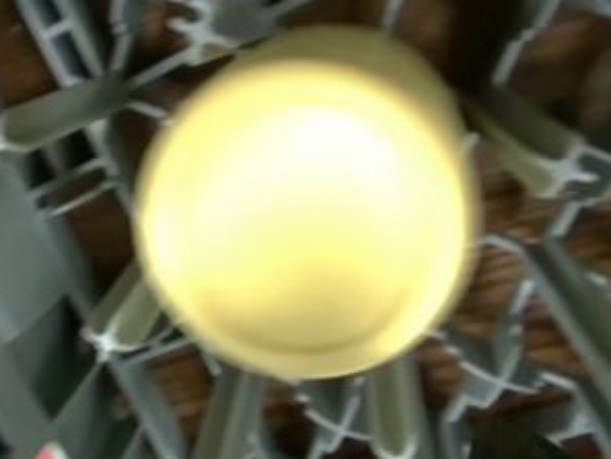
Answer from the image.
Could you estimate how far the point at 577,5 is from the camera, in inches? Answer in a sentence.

The z-distance from the camera to the point at 577,5 is 7.9 inches.

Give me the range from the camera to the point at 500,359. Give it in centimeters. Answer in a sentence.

Measured from the camera, the point at 500,359 is 23.8 centimeters away.

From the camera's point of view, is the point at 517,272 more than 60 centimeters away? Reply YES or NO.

NO.

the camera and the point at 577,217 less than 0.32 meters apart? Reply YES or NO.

YES.

